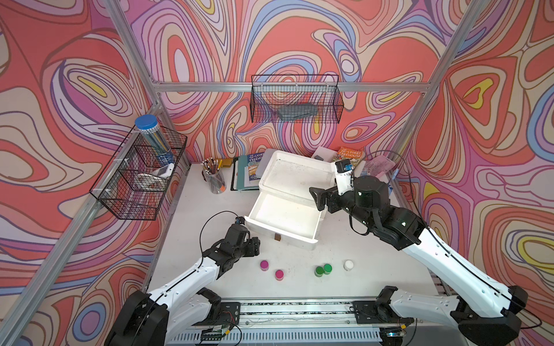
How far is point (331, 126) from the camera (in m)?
1.101
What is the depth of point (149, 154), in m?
0.782
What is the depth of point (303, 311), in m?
0.764
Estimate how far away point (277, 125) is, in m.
1.093
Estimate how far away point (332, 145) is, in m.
1.170
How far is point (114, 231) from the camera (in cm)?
72.4
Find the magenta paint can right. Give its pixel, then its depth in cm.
(279, 274), 80.9 cm
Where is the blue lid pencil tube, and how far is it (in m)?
(147, 124), 0.702 m
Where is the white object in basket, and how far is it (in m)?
(162, 172), 0.741 m
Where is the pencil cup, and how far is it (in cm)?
(211, 167), 100.3 cm
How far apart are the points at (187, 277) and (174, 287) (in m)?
0.036
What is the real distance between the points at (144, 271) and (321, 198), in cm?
80.0
